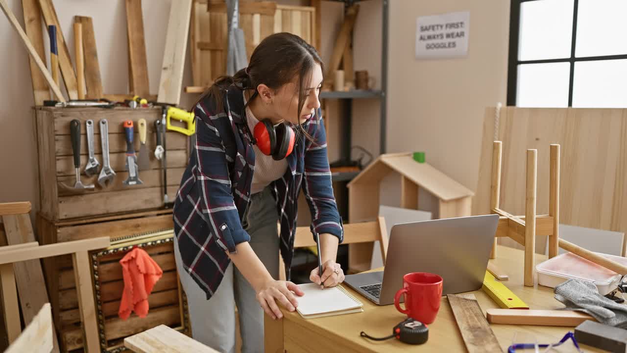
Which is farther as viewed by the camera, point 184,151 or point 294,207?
point 184,151

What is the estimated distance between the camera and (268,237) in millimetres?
1773

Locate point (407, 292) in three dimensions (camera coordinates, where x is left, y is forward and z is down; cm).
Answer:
(-20, 117, 24)

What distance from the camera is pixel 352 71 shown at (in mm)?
3703

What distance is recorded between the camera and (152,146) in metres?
2.62

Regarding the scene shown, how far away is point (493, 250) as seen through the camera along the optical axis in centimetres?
170

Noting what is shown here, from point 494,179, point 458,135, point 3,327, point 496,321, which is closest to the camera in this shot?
point 496,321

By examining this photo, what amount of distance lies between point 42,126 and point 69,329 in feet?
3.01

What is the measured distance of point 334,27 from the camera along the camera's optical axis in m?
3.67

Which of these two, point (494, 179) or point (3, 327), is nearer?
point (494, 179)

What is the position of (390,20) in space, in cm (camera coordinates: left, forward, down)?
(-47, 343, -95)

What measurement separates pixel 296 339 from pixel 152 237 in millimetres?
1518

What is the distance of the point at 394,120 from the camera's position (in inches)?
137

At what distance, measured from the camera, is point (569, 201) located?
7.30ft

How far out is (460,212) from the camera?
2.94 meters

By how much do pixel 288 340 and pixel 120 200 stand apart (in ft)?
5.07

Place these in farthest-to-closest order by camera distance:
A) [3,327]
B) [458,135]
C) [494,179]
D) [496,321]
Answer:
[458,135]
[3,327]
[494,179]
[496,321]

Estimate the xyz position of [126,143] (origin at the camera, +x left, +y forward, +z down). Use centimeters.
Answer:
(84, 253, -15)

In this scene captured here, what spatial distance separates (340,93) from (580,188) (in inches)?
59.4

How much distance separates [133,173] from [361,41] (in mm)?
1804

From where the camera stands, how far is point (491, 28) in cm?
289

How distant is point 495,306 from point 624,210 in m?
1.09

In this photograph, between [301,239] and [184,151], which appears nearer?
[301,239]
